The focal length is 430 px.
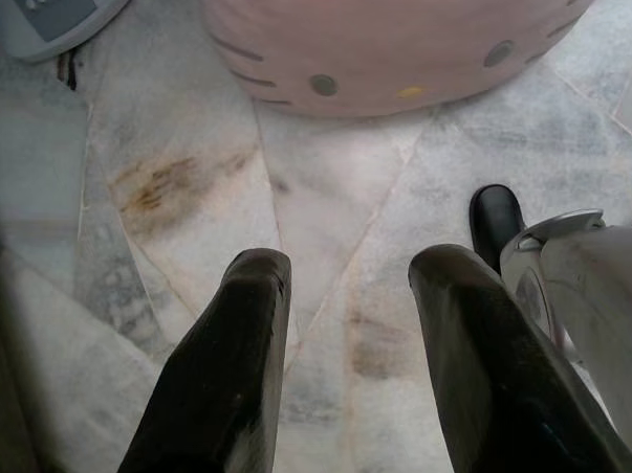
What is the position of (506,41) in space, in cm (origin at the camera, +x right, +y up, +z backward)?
(19.9, 20.4, -43.6)

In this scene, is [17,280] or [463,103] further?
[17,280]

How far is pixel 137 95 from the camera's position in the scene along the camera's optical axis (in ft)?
2.154

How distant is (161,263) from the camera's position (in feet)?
2.213

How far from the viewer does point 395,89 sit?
19.19 inches

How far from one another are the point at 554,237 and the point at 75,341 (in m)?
0.737

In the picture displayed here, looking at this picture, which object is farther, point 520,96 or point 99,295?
point 99,295

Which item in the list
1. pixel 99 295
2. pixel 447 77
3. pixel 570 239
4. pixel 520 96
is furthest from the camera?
pixel 99 295

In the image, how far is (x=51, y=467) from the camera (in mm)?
773

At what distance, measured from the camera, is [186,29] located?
2.082 feet

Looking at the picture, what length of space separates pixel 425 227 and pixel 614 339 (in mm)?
430

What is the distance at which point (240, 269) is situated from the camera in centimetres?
8.4

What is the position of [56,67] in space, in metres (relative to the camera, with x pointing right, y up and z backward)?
(-0.409, 0.267, -0.672)

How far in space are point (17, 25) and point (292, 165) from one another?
1.462 feet

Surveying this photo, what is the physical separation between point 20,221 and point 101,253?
157 mm

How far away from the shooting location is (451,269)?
0.277 feet

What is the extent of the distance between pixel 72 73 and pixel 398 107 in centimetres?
51.5

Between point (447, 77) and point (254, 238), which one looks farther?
point (254, 238)

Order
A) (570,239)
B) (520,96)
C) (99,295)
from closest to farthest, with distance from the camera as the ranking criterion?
(570,239) < (520,96) < (99,295)

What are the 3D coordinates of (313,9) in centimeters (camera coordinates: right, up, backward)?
(-0.2, 20.1, -37.4)

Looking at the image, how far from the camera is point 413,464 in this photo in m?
0.644

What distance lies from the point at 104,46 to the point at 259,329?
2.424 feet

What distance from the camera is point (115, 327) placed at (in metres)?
0.700
